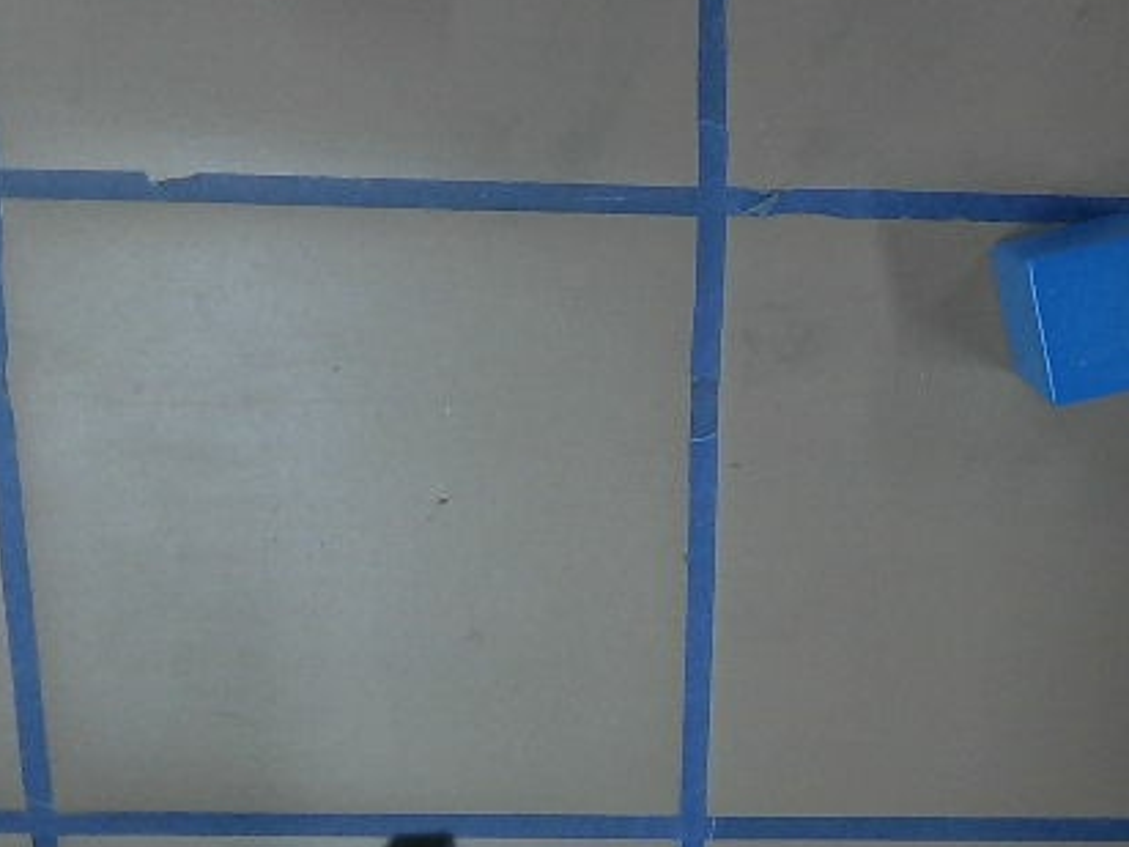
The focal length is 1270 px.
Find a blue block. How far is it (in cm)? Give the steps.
Position in the image: (1100, 313)
Edge pixels: (1081, 226), (1117, 392)
Size in the image = sqrt((1117 - 1081)^2 + (392 - 226)^2) = 170 px
Real size ≈ 5.5 cm
Depth = focal length * real size / size in the image = 1270 * 5.5 / 170 = 41.1 cm
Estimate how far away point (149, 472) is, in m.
0.450
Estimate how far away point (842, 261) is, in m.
0.443
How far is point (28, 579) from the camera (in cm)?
45.7
